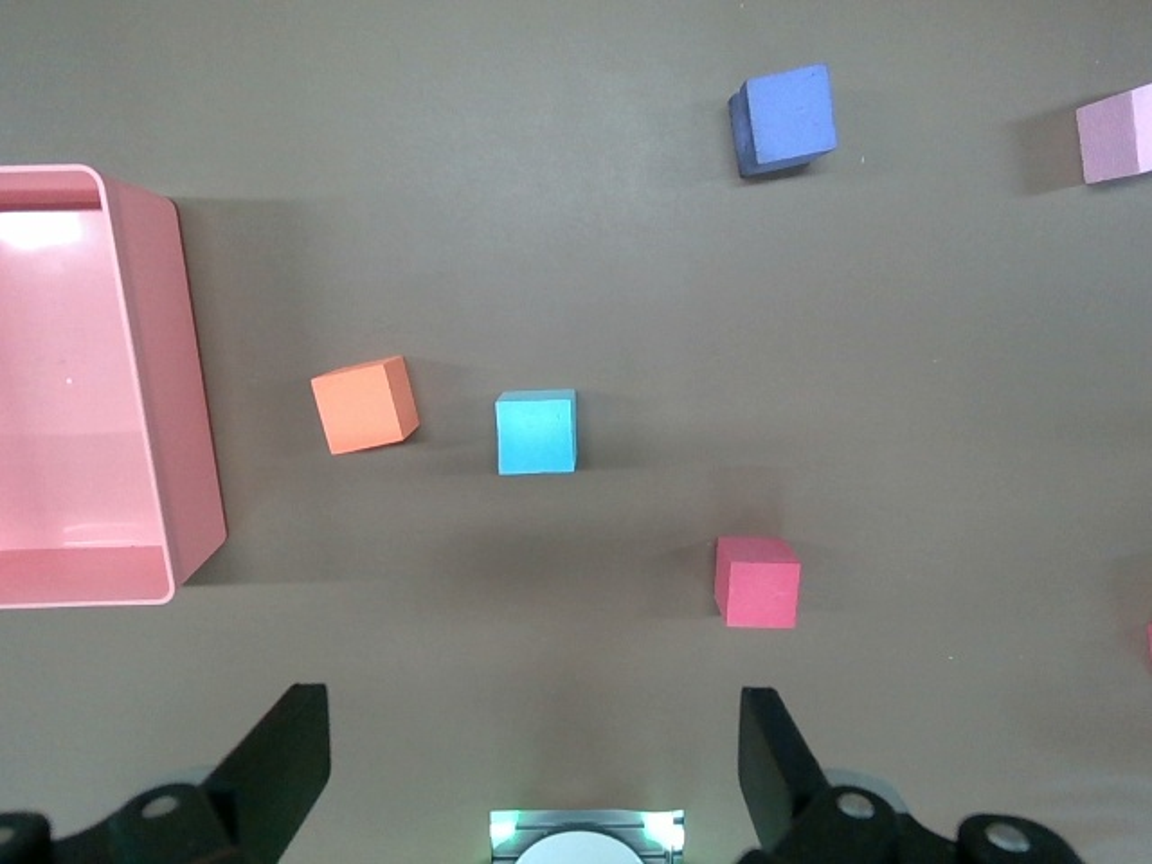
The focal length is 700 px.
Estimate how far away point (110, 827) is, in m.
0.100
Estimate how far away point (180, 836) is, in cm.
9.7
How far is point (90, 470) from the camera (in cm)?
61.6
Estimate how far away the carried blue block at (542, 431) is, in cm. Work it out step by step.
Physical size ~ 6.0 cm
Edges: (498, 433), (575, 430)
Size in the image = sqrt((575 - 498)**2 + (433 - 430)**2) = 77 px
Distance from the camera = focal length * physical size / size in the image = 700 * 6.0 / 77 = 54.5 cm
